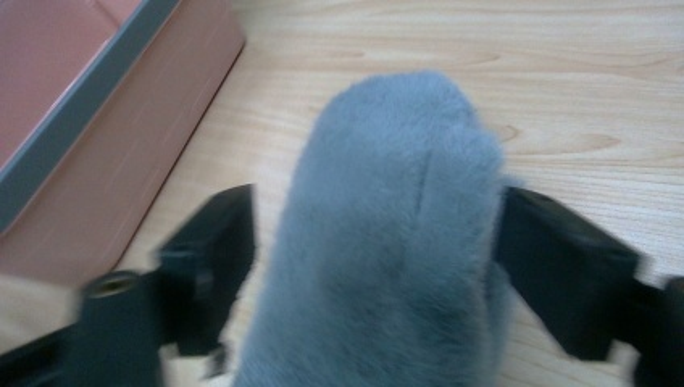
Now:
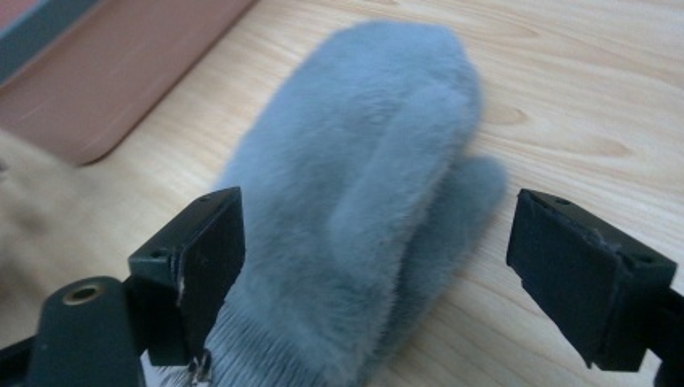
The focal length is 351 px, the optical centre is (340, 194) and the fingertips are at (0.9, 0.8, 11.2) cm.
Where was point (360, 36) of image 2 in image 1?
[364, 96]
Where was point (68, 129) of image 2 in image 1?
[75, 252]
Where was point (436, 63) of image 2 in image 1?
[445, 107]
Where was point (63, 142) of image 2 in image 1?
[72, 266]
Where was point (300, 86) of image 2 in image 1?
[328, 155]
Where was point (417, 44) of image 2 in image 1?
[419, 93]
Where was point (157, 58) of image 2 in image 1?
[148, 156]
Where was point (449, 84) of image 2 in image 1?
[463, 123]
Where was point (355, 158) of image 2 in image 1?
[406, 212]
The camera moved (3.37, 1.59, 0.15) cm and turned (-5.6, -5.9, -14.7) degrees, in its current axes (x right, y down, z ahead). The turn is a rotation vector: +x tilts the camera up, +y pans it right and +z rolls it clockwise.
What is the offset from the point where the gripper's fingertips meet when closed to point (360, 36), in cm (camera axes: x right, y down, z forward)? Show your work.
Same point in image 1: (364, 96)
Lens distortion: small
Without the rotation = (364, 96) rotated by (5.6, 5.9, 14.7) degrees = (432, 71)
Parallax in x = 432 - 360 = 72 px
Pixels from centre = 432 - 340 = 92 px
Depth = (focal length × move right - pixels from centre × move ahead) / parallax = (351 × 3.37 - 92 × 0.15) / 72 = (1182.87 - 13.8) / 72 = 1169.07 / 72 = 16.2 cm
Right of the camera = (x - centre x) × depth / focal length = (360 - 340) × 16.2 / 351 = 0.9 cm
Down from the camera = (y - centre y) × depth / focal length = (36 - 194) × 16.2 / 351 = -7.3 cm
From the fingertips = (right, down, depth) - fingertips = (0.9, -7.3, 16.2) - (0.9, 0.8, 11.2) = (0.0, -8.1, 5.0) cm
Would closing now pinch that exact spot? no
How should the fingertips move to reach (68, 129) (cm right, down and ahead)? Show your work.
Same point in image 1: (75, 252)
Lens distortion: small
Without the rotation = (75, 252) rotated by (5.6, 5.9, 14.7) degrees = (127, 155)
Parallax in x = 127 - 68 = 59 px
Pixels from centre = 127 - 340 = -213 px
Depth = (focal length × move right - pixels from centre × move ahead) / parallax = (351 × 3.37 - (-213) × 0.15) / 59 = (1182.87 - (-31.95)) / 59 = 1214.82 / 59 = 20.6 cm
Right of the camera ≈ -16.2 cm
Down from the camera ≈ -3.8 cm
From the fingertips = (right, down, depth) - fingertips = (-16.2, -3.8, 20.6) - (0.9, 0.8, 11.2) = (-17.1, -4.6, 9.4) cm
Would closing now pinch that exact spot? no
